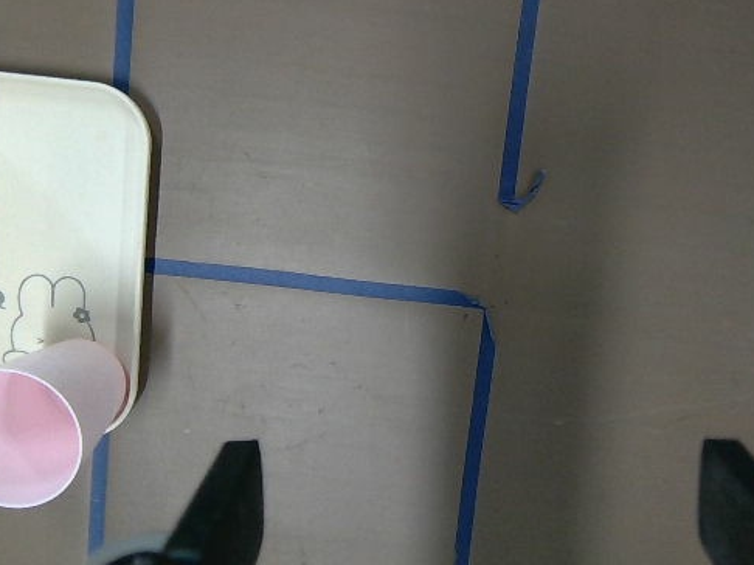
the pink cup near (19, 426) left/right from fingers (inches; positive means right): -10
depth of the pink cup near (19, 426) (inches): 17
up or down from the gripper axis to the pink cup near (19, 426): down
